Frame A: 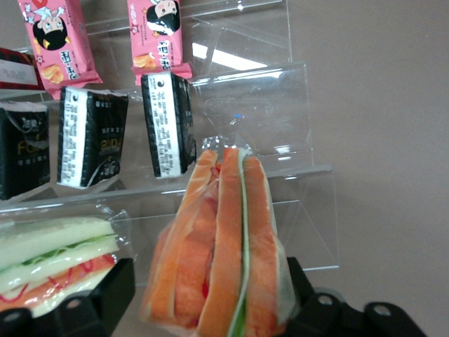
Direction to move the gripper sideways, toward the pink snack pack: left.
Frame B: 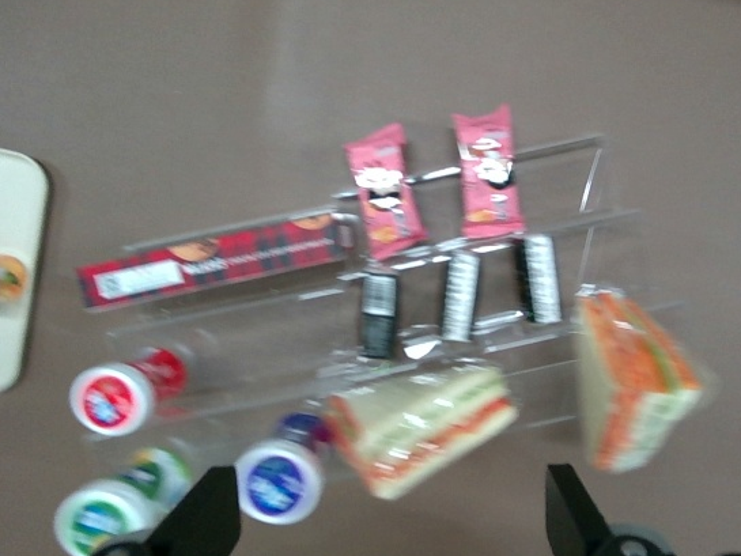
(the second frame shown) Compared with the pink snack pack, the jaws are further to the left in the image.
